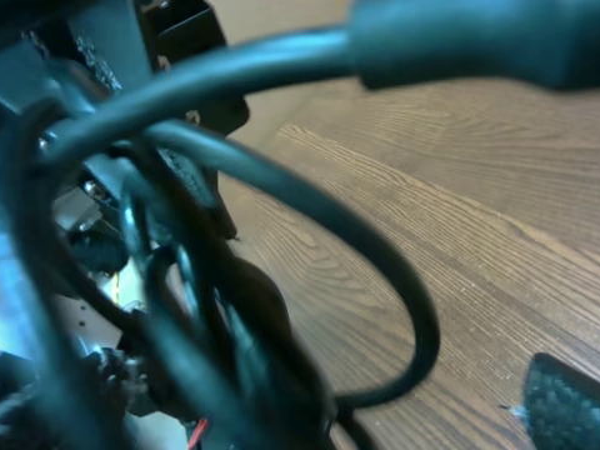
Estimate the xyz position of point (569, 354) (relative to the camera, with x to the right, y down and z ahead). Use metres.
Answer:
(0.212, 0.102, 0.302)

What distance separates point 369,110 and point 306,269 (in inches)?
14.11

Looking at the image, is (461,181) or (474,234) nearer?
(474,234)

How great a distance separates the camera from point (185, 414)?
46.3cm

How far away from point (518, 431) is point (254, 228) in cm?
54.3

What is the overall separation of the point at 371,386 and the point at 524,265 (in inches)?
7.46

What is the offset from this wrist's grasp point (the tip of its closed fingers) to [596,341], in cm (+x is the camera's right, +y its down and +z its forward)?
(22.3, 5.7, 20.1)

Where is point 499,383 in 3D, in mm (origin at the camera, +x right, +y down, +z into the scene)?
(165, 131, 323)

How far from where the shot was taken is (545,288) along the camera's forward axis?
0.346 metres

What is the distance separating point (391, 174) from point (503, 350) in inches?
12.56

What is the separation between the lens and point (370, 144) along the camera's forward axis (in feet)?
2.246

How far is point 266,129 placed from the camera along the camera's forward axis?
98.8cm

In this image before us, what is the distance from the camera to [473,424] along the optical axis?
317mm

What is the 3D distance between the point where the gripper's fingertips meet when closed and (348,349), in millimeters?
368

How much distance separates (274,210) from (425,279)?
14.70 inches

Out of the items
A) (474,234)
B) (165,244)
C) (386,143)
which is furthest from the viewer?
(386,143)

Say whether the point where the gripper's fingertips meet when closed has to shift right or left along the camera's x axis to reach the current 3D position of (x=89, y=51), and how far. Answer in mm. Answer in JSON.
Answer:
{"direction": "left", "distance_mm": 69}

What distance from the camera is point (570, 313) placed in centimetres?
32.0

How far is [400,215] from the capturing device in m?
0.526

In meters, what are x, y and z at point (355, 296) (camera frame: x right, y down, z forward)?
(0.068, 0.087, 0.488)

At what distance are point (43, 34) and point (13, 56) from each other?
0.013 metres

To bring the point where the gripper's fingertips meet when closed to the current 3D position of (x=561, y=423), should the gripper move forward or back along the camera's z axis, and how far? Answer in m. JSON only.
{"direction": "back", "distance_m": 0.018}

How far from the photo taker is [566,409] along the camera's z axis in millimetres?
74

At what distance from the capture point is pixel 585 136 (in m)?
0.417

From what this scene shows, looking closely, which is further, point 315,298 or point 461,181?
point 315,298

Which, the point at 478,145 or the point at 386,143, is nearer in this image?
the point at 478,145

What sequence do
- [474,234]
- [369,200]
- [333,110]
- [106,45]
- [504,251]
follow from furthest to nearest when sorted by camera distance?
[333,110] → [369,200] → [474,234] → [504,251] → [106,45]
